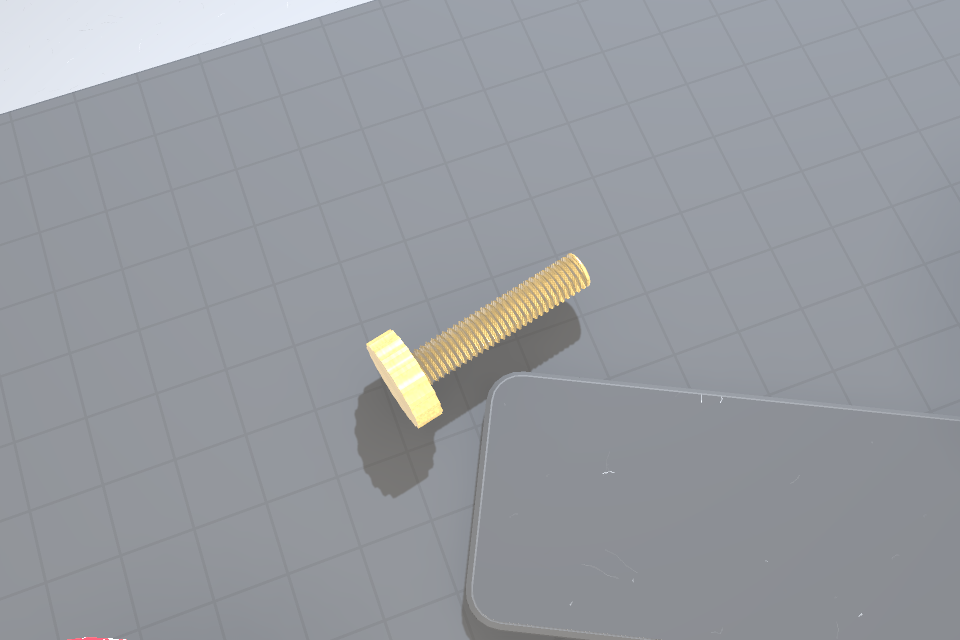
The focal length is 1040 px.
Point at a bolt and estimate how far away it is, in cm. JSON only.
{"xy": [469, 337], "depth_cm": 30.3}
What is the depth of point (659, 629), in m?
0.285
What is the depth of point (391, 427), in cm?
31.3
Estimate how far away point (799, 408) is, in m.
0.307
